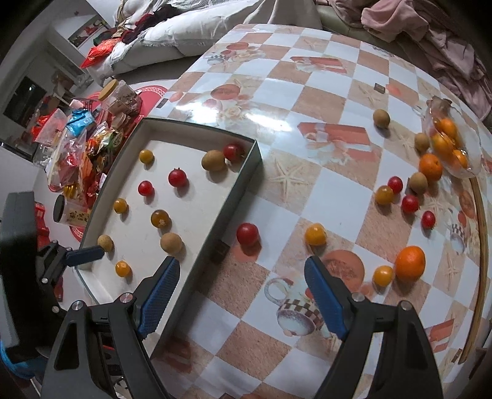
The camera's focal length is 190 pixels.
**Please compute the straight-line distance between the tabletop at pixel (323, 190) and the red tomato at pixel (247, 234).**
Approx. 9.4 centimeters.

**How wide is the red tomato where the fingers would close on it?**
Approx. 2.2 centimeters.

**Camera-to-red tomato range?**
Approx. 18.2 centimeters.

